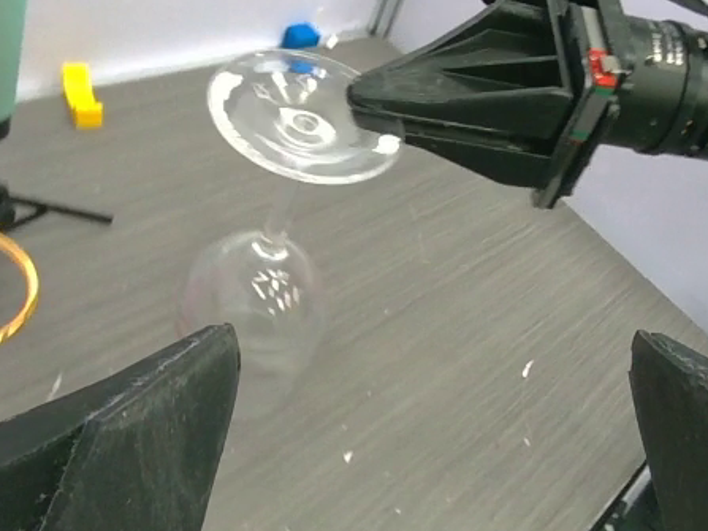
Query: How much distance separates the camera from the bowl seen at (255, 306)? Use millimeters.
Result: 298 millimeters.
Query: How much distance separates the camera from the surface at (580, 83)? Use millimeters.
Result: 240 millimeters.
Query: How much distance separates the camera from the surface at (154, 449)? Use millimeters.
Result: 111 millimeters.
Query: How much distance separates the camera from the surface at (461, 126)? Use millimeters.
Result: 256 millimeters.
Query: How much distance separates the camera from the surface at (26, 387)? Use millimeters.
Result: 568 millimeters.
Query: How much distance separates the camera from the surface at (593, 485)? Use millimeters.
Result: 651 millimeters.
